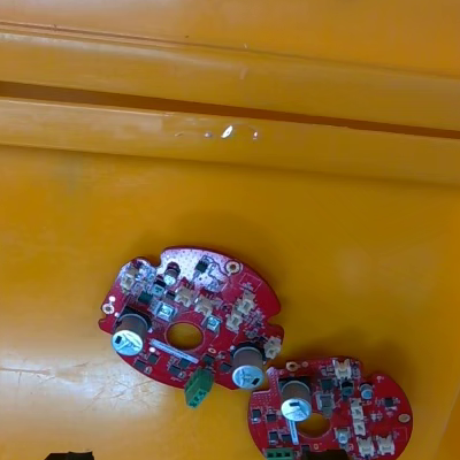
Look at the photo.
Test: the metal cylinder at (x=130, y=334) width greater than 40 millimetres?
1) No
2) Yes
1)
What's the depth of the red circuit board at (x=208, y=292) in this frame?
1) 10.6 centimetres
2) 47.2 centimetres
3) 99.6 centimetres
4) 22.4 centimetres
4)
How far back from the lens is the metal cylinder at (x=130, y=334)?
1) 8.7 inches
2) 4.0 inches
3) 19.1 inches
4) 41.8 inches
1)
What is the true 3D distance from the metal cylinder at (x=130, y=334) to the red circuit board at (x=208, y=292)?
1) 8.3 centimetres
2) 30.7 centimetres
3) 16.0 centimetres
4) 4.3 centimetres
4)
